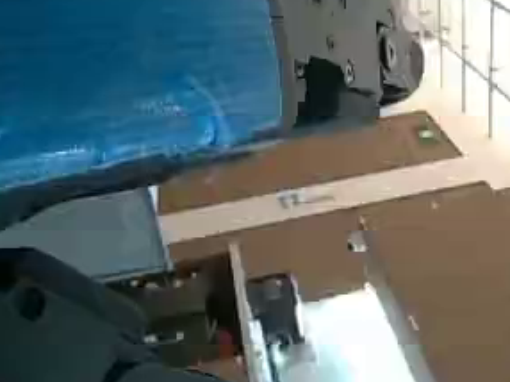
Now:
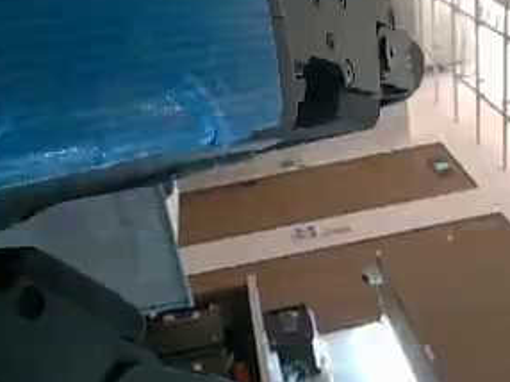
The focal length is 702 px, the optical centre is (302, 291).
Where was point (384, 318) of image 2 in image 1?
[368, 286]
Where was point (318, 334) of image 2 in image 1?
[301, 302]
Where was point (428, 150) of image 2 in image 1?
[413, 118]
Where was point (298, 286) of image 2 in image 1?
[281, 253]
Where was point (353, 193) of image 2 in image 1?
[337, 161]
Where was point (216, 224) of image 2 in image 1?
[198, 191]
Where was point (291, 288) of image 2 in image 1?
[273, 256]
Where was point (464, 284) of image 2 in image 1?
[448, 253]
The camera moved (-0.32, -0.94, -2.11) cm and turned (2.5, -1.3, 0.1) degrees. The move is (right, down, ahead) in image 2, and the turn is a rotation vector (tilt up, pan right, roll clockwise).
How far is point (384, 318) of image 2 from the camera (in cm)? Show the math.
Match in image 1: (368, 286)
Lens distortion: small
Corrected for the turn = (368, 286) rotated by (-2.5, 1.3, -0.1) degrees = (384, 317)
Parallax in y = 317 - 318 = -1 px, too small to triangulate
Estimated depth: about 357.0 cm
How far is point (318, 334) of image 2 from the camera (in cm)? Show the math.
Match in image 1: (301, 302)
Lens distortion: small
Corrected for the turn = (301, 302) rotated by (-2.5, 1.3, -0.1) degrees = (317, 333)
Parallax in x = 317 - 318 = -1 px, too small to triangulate
Estimated depth: about 339.7 cm
